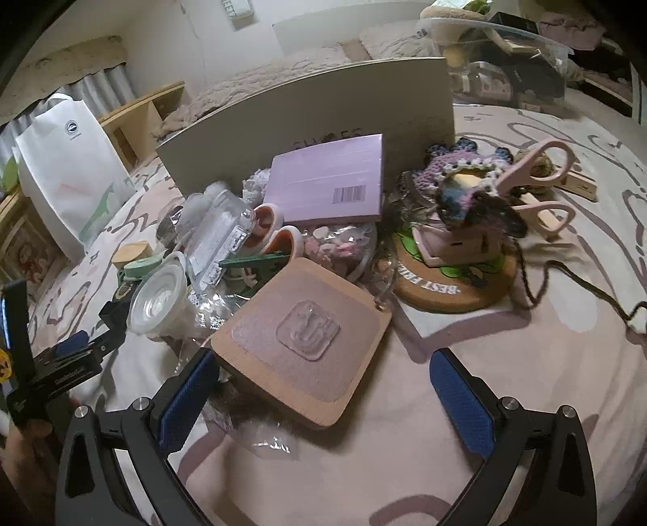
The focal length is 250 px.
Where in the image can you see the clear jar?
(160, 299)

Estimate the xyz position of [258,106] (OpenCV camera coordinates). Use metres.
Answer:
(-0.060, -0.153, 0.177)

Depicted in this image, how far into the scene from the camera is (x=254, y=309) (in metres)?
0.116

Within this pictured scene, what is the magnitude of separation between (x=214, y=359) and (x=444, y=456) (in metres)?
0.110

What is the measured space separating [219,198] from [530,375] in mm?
263

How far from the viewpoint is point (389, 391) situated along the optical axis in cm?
10.4

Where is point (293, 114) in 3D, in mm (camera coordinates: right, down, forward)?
(-29, -144, 183)

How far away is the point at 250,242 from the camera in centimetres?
17.0

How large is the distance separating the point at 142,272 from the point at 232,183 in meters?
0.140

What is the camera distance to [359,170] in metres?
0.152

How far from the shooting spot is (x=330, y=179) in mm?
161

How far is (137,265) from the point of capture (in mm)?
217

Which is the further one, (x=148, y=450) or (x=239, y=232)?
(x=239, y=232)

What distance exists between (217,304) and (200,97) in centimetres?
98.8

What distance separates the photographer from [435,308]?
4.97 inches

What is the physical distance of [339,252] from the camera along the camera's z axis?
0.490 ft

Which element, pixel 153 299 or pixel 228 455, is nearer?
pixel 228 455

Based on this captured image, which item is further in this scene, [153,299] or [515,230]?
[153,299]
